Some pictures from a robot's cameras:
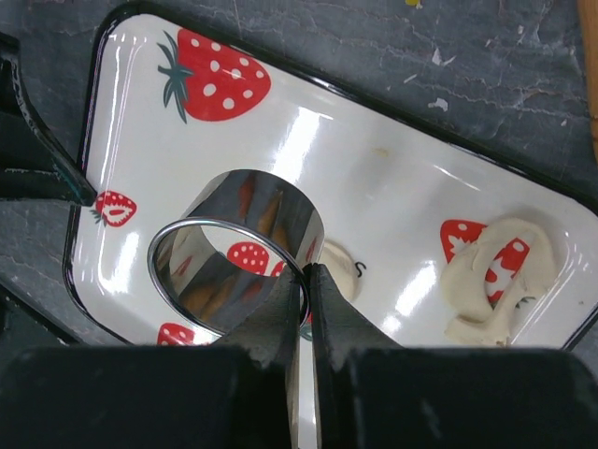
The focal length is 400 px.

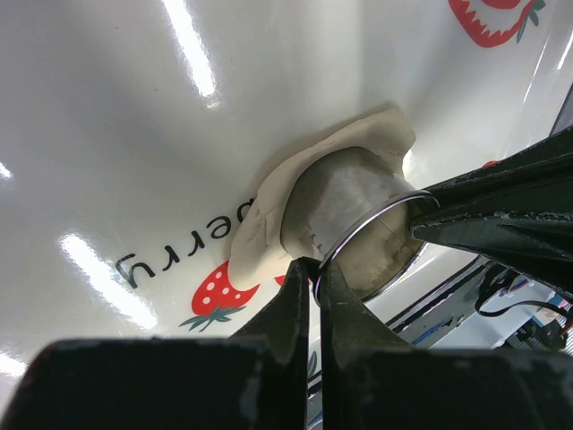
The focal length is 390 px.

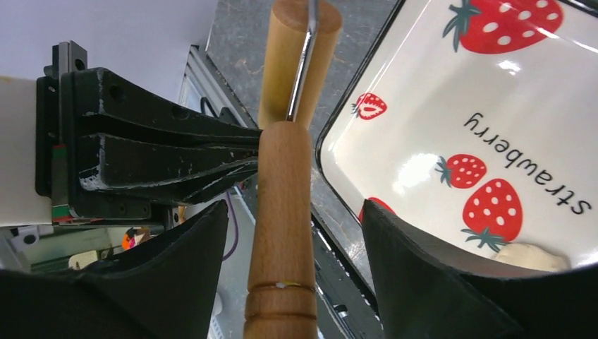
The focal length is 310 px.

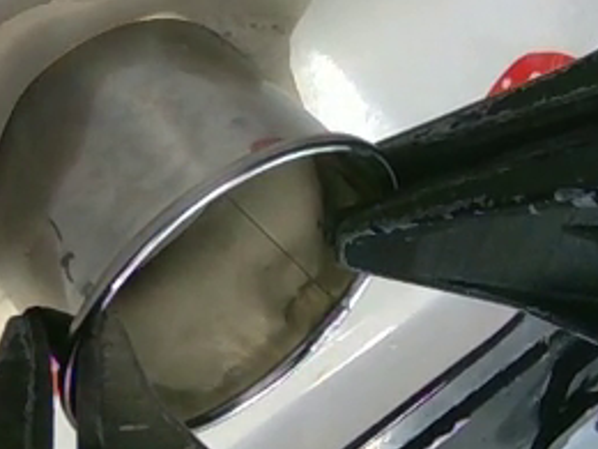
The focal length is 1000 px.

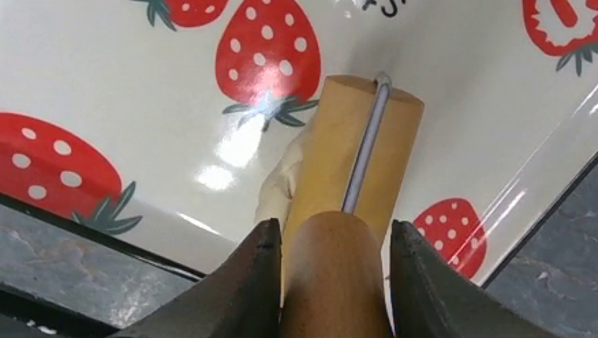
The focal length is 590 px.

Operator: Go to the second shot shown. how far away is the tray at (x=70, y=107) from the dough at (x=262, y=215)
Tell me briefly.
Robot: About 6.8 centimetres.
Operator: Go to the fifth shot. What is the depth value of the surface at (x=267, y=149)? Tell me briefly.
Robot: Close to 27.9 centimetres.
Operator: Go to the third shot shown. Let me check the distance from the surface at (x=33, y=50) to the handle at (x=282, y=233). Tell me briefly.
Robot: roughly 66.7 centimetres
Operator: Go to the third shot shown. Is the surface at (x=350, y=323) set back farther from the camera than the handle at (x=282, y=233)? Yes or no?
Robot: Yes
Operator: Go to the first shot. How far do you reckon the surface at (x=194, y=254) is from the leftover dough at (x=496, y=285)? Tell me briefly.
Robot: About 17.9 centimetres, straight-line.
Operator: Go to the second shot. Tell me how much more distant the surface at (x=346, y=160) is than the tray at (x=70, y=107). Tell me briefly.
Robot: It's 5.1 centimetres farther away.
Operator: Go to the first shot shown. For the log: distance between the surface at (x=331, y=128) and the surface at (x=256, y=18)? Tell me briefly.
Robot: ~8.3 centimetres
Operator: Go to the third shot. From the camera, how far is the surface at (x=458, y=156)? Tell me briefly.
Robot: The camera is 28.1 centimetres from the surface at (x=458, y=156).
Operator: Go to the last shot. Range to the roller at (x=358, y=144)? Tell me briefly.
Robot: 21.9 centimetres from the camera.
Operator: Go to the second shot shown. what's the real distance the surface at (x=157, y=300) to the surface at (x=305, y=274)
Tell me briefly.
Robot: Around 6.0 centimetres.
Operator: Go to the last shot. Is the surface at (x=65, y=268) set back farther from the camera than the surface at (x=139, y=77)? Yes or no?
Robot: Yes
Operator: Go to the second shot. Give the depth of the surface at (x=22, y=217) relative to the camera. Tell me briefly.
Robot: 9.9 centimetres from the camera.
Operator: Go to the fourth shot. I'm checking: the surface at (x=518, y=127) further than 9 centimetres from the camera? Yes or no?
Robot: Yes
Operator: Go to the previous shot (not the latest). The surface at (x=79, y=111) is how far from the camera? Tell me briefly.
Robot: Estimated at 13.5 centimetres.
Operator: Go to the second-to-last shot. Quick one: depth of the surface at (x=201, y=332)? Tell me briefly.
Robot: It's about 16.0 centimetres away.
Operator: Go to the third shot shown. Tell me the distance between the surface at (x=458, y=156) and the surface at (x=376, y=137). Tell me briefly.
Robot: Around 9.1 centimetres, point to point.
